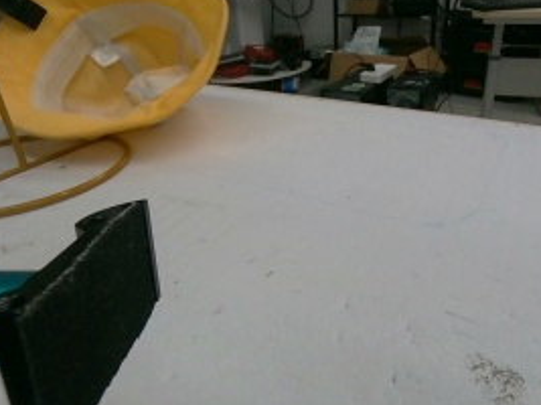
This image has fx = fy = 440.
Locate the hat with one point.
(110, 49)
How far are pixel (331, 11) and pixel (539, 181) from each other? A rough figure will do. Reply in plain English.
My estimate is 302 centimeters.
